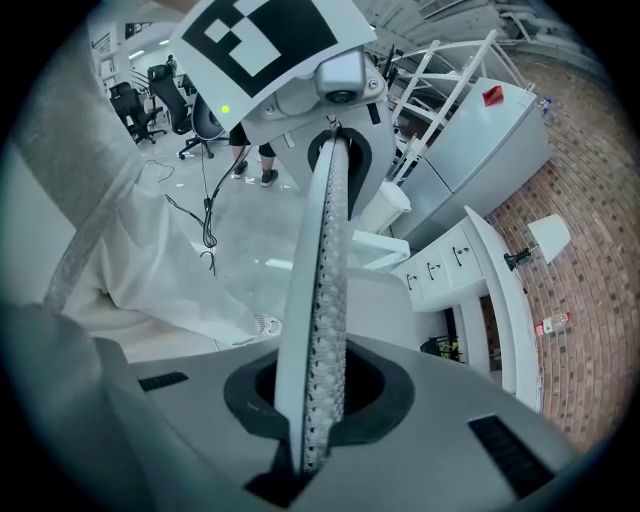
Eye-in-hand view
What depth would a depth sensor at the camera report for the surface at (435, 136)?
about 34.6 inches
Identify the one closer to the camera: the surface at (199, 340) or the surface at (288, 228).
the surface at (199, 340)
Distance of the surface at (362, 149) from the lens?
about 3.9 inches
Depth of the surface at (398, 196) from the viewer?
about 41.2 inches
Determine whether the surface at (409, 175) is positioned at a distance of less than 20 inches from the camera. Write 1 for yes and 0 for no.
0
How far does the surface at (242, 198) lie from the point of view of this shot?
about 43.2 inches
